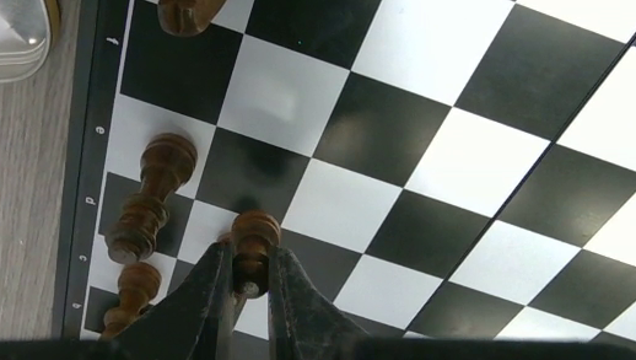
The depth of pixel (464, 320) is 21 cm.
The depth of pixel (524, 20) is 14 cm.
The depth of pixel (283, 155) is 17 cm.
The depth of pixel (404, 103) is 16 cm.
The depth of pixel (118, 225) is 14 cm.
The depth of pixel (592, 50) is 15 cm.
